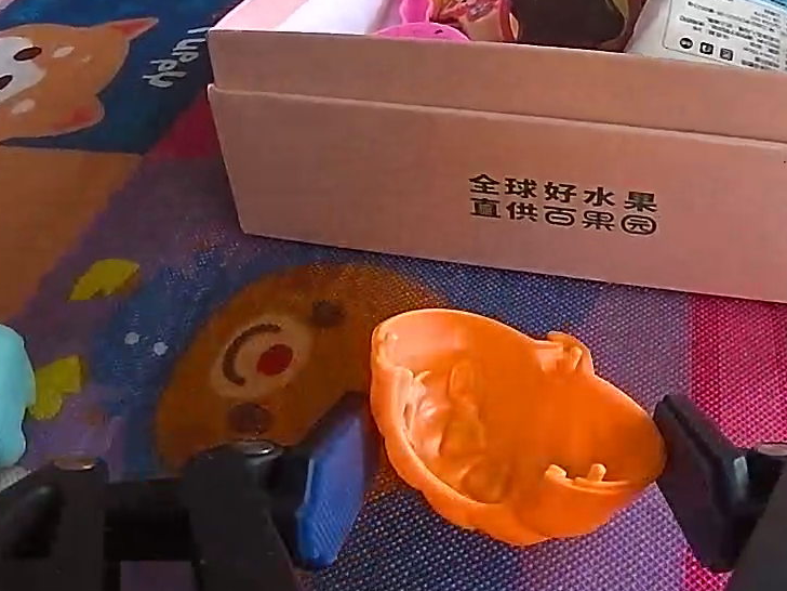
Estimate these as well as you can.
(1) Seen by the camera, which item is not farther right, the orange mould or the white-and-blue paper packet at 742,7?
A) the orange mould B) the white-and-blue paper packet
Solution: A) the orange mould
(2) Reading the scene left to right like a line of text, which comes first, the white-and-blue paper packet at 742,7 or the orange mould?
A) the white-and-blue paper packet B) the orange mould
Solution: B) the orange mould
(3) If the photo is rotated 90 degrees clockwise, which ends up farther left: the white-and-blue paper packet at 742,7 or the orange mould?
A) the white-and-blue paper packet B) the orange mould
Solution: B) the orange mould
